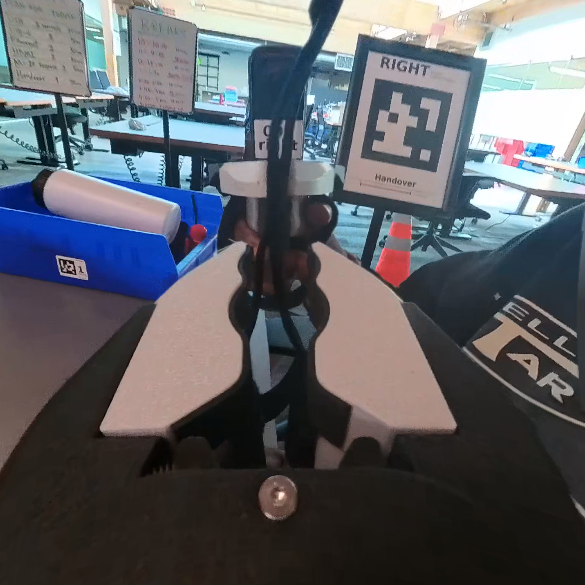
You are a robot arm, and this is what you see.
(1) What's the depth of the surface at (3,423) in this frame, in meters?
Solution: About 0.266 m
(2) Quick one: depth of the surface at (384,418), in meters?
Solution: About 0.066 m
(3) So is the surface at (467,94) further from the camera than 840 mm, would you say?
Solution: No
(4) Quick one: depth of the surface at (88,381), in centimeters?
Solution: About 7.2 cm
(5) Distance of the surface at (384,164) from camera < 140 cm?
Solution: Yes
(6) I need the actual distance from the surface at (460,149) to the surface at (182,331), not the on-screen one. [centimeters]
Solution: About 70.5 cm
